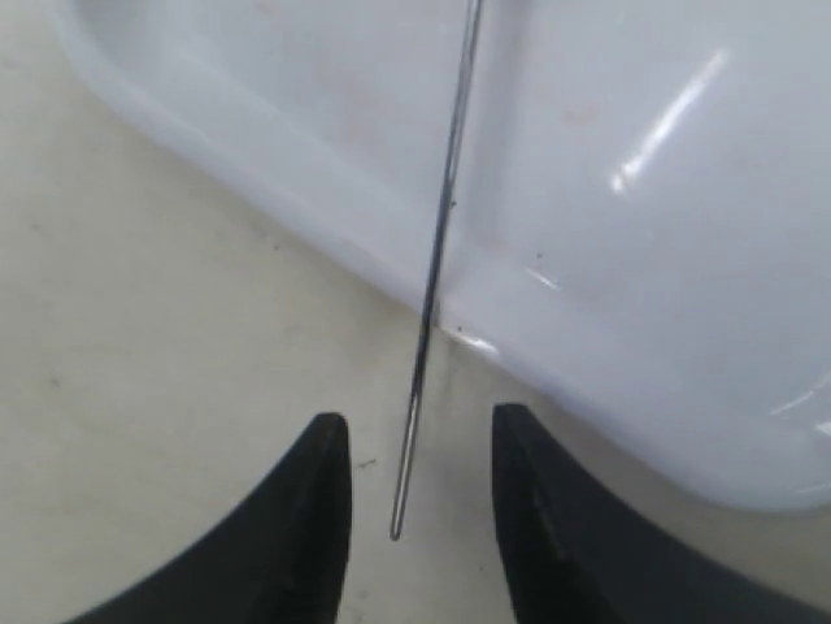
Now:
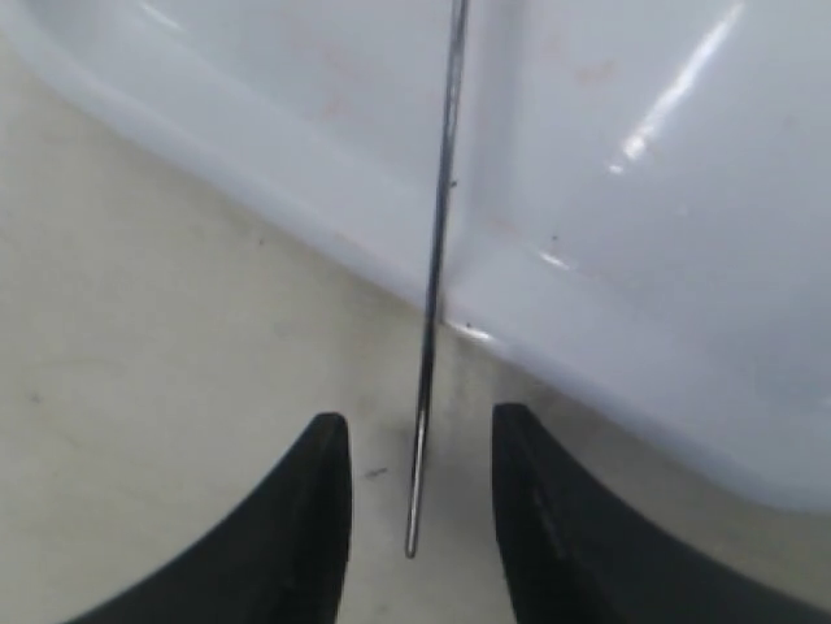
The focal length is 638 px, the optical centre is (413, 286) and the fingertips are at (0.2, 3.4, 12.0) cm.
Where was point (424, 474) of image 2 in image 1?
[411, 465]
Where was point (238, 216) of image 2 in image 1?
[256, 222]
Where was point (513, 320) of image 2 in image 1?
[501, 327]
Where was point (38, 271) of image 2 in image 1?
[67, 262]
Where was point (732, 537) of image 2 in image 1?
[687, 534]
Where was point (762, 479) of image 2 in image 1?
[714, 478]
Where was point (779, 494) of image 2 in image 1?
[729, 492]
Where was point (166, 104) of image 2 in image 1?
[201, 118]
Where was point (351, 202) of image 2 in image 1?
[361, 214]
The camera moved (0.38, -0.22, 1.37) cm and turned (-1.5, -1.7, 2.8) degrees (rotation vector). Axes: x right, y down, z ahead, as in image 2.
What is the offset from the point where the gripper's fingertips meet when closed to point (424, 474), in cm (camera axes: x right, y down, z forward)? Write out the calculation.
In image 1: (411, 465)
Lens distortion: small
With the camera's turn undone = (411, 465) rotated by (1.5, 1.7, -2.8) degrees = (438, 447)
Disparity in y = 447 - 474 = -27 px
Pixels from centre = 447 - 286 = 161 px
Depth = (focal length * move down - pixels from centre * move ahead) / disparity = (638 * (-0.22) - 161 * 1.37) / (-27) = (-140.36 - 220.57) / (-27) = -360.93 / (-27) = 13.4 cm
Right of the camera = (x - centre x) * depth / focal length = (424 - 413) * 13.4 / 638 = 0.2 cm
Down from the camera = (y - centre y) * depth / focal length = (474 - 286) * 13.4 / 638 = 3.9 cm
From the fingertips = (right, down, depth) - fingertips = (0.2, 3.9, 13.4) - (0.2, 3.4, 12.0) = (0.0, 0.5, 1.4) cm
Would the fingertips close on that exact spot? maybe
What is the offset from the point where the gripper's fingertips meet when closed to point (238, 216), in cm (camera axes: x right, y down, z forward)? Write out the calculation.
In image 1: (256, 222)
Lens distortion: small
With the camera's turn undone = (256, 222) rotated by (1.5, 1.7, -2.8) degrees = (272, 213)
Disparity in x = 272 - 238 = 34 px
Pixels from centre = 272 - 413 = -141 px
Depth = (focal length * move right - pixels from centre * move ahead) / disparity = (638 * 0.38 - (-141) * 1.37) / 34 = (242.44 - (-193.17)) / 34 = 435.61 / 34 = 12.8 cm
Right of the camera = (x - centre x) * depth / focal length = (238 - 413) * 12.8 / 638 = -3.5 cm
Down from the camera = (y - centre y) * depth / focal length = (216 - 286) * 12.8 / 638 = -1.4 cm
From the fingertips = (right, down, depth) - fingertips = (-3.5, -1.4, 12.8) - (0.2, 3.4, 12.0) = (-3.7, -4.8, 0.8) cm
Would the fingertips close on that exact spot? no
